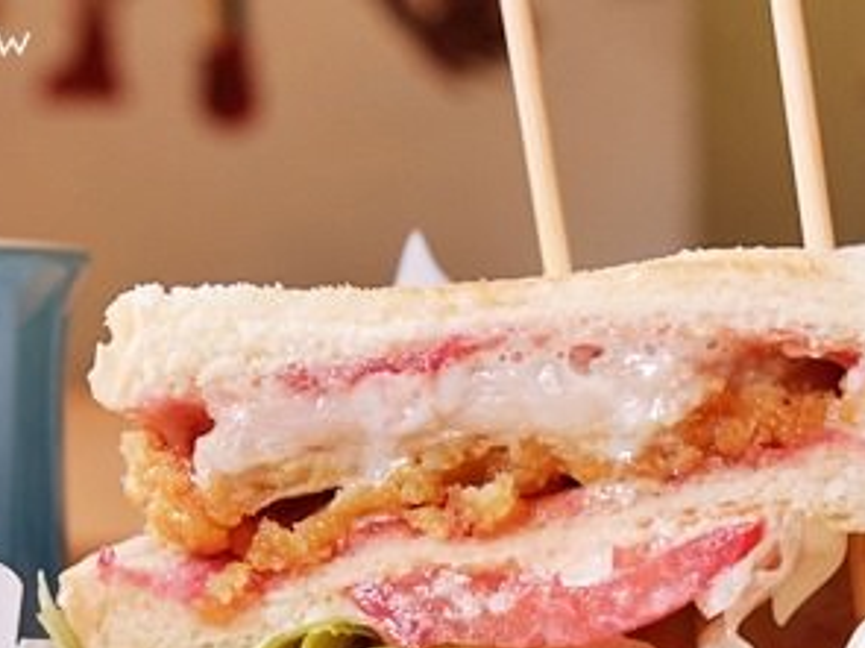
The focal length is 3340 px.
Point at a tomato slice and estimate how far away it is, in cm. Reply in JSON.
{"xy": [549, 596], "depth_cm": 36.5}
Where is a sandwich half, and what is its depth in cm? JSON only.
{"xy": [661, 599], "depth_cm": 36.1}
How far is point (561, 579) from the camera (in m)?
0.366
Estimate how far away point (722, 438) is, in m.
0.364
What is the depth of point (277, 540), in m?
0.378
